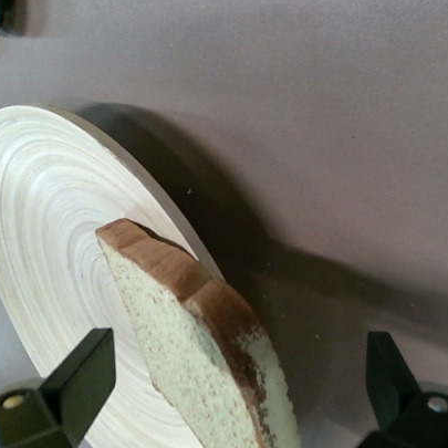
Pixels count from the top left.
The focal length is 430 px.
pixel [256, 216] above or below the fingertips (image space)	above
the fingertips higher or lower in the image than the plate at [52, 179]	lower
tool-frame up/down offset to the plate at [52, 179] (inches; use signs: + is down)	-2
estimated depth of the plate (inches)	11
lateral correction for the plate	left
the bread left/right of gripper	left
